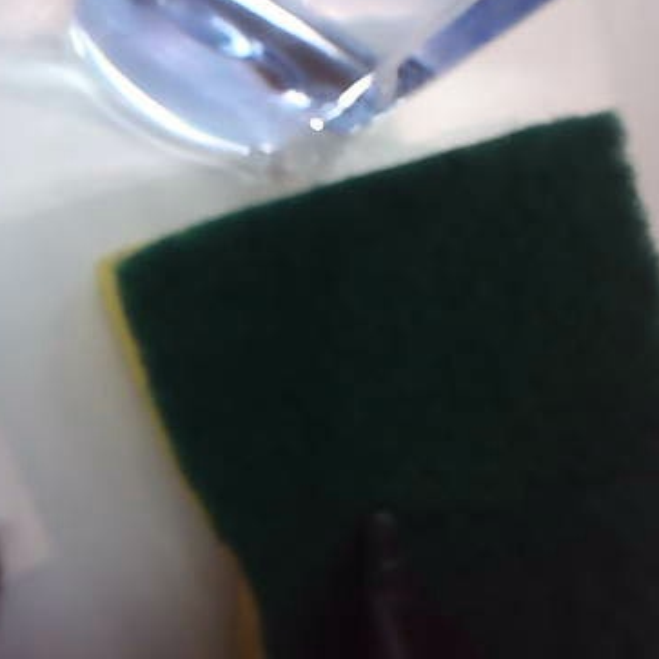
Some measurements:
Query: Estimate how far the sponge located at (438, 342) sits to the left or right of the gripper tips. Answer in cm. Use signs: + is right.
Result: 3.1
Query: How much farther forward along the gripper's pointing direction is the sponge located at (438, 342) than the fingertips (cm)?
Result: 1.6
